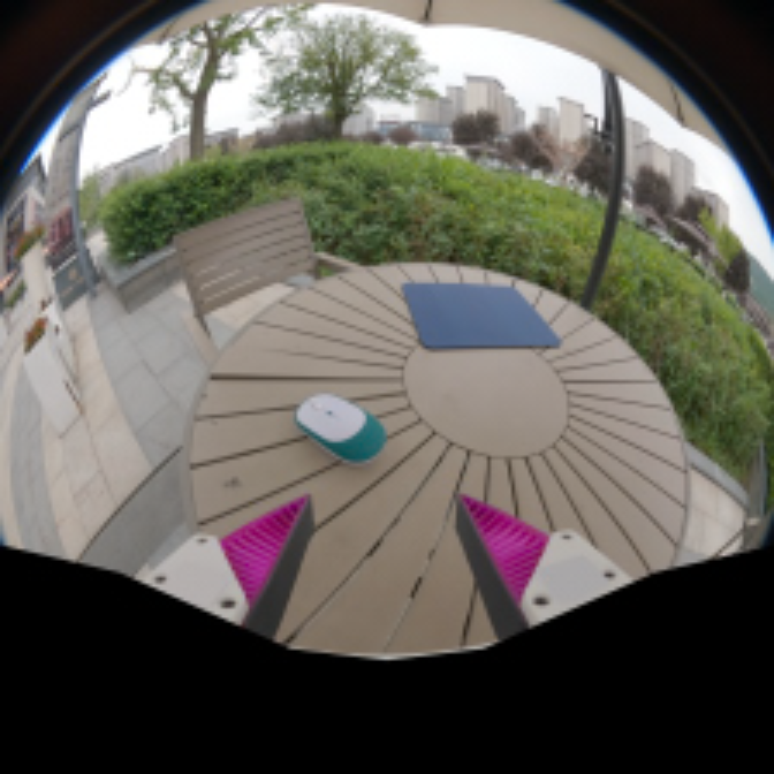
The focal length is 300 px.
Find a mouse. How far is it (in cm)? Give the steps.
Location: (343, 430)
Endpoints: (326, 446), (359, 406)
Apparent size = √((359 − 326)² + (446 − 406)²) = 52 px
Real size ≈ 5.3 cm
Depth = focal length × real size / apparent size = 300 × 5.3 / 52 = 30.6 cm
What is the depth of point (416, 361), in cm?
41.3
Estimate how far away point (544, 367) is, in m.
0.417
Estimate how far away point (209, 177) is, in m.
2.090
